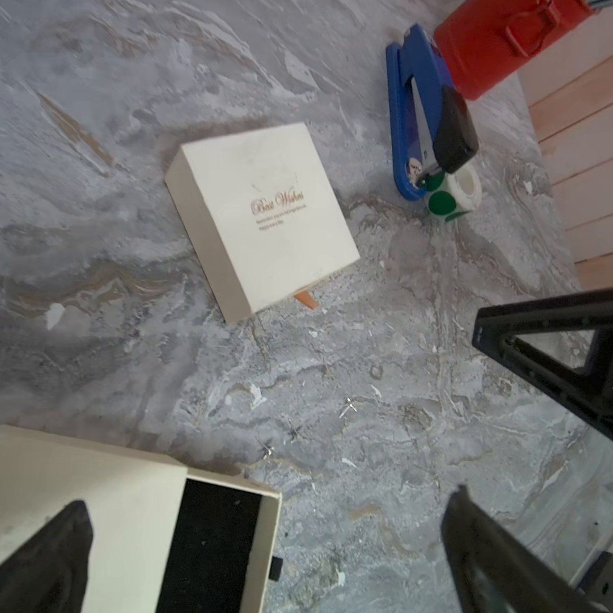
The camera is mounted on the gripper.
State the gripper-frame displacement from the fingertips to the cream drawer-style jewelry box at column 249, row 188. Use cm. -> left: 0.9 / up: 5.5 / forward: 14.4
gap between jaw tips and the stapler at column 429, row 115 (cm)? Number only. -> 32.0
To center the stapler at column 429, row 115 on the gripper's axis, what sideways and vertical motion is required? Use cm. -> right: 13.8 / up: 8.9
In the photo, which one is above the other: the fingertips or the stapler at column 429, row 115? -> the stapler at column 429, row 115
